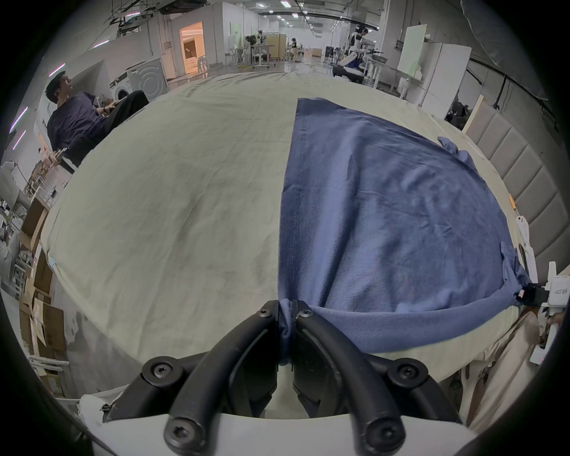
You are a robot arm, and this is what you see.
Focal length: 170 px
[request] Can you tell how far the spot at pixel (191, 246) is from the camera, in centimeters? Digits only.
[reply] 14.8
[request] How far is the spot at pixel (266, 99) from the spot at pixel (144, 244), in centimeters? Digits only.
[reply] 43.4
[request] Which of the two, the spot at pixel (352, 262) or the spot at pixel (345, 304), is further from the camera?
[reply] spot at pixel (352, 262)
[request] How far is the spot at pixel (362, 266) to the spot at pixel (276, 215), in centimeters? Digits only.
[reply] 9.6
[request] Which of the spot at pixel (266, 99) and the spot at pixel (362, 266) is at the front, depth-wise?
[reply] spot at pixel (362, 266)
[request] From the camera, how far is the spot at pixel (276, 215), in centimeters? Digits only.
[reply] 16.9
